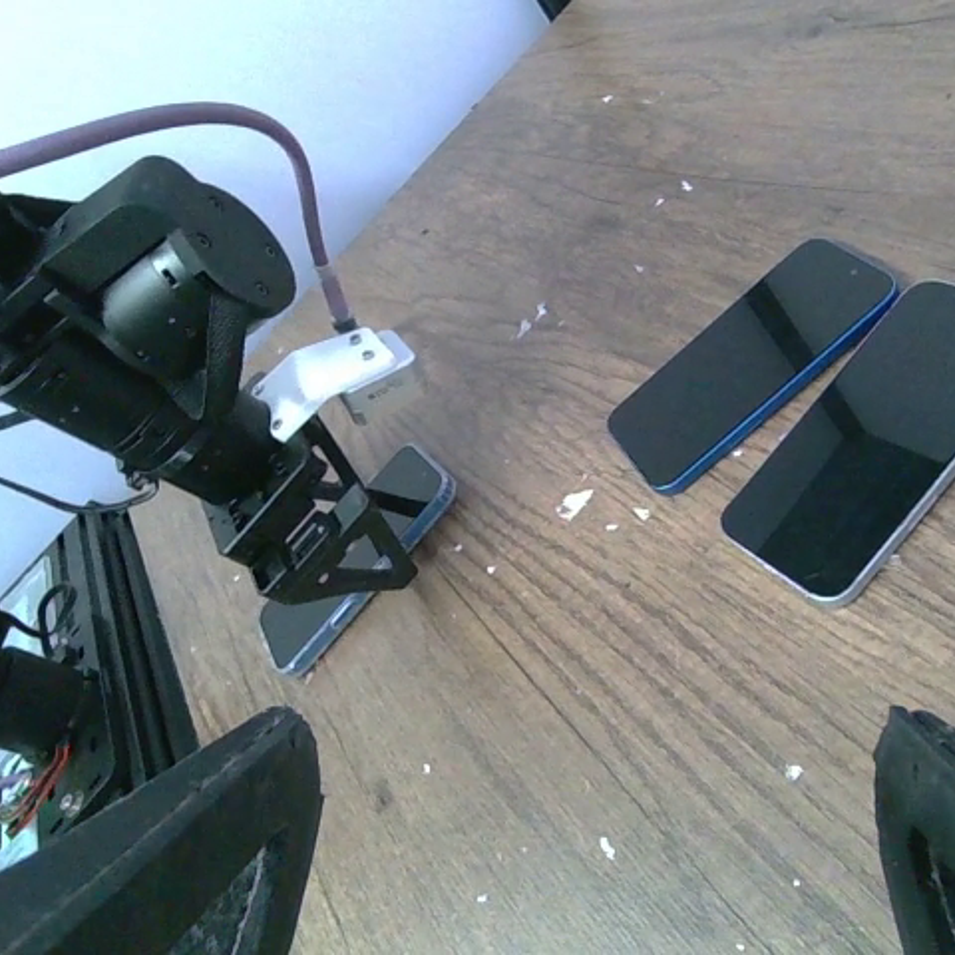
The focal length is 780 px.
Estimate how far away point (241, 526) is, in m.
0.368
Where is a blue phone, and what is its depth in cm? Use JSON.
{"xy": [751, 363], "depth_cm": 37.5}
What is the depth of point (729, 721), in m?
0.294
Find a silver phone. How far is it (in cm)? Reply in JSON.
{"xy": [890, 436], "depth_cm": 31.2}
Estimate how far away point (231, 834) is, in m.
0.072
